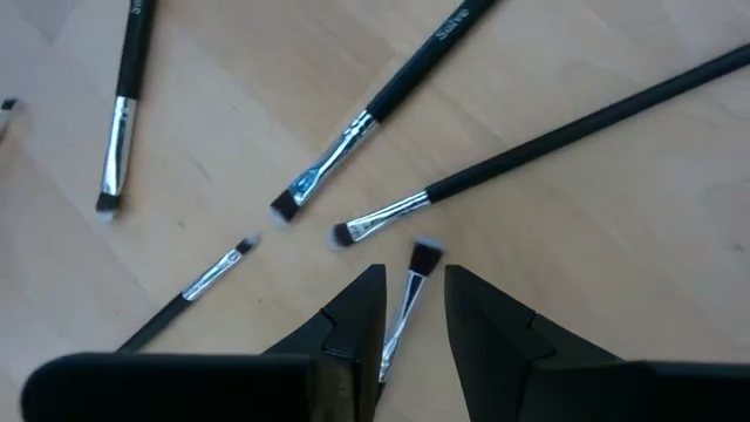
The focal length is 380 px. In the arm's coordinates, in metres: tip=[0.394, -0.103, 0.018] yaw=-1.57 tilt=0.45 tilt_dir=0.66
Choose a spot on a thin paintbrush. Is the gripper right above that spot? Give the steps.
Thin paintbrush: pixel (349, 232)
Going straight down, the gripper lands at: (426, 270)
Offset right in the picture: about -0.027 m
Offset up in the picture: about 0.013 m
Picture right, in the arm's axes = (cos(yaw), sin(yaw)) = (cos(-1.57), sin(-1.57)) = (0.001, -1.000)
Picture up, in the arm's axes = (-sin(yaw), cos(yaw)) = (1.000, 0.001)
Move = offset right * picture right + offset up * picture up = -0.027 * (0.001, -1.000) + 0.013 * (1.000, 0.001) = (0.013, 0.027) m
New position = tip + move = (0.394, -0.103) + (0.013, 0.027) = (0.407, -0.076) m
Distance to move = sqrt(0.013^2 + 0.027^2) = 0.030 m
Lined up (within 0.02 m)? 0.030 >= 0.02, so no
